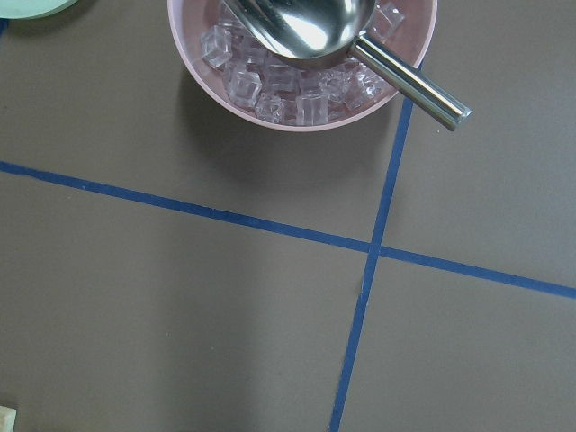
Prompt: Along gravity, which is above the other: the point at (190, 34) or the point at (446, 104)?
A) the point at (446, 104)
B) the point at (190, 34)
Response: A

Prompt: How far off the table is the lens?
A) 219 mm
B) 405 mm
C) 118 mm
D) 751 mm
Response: B

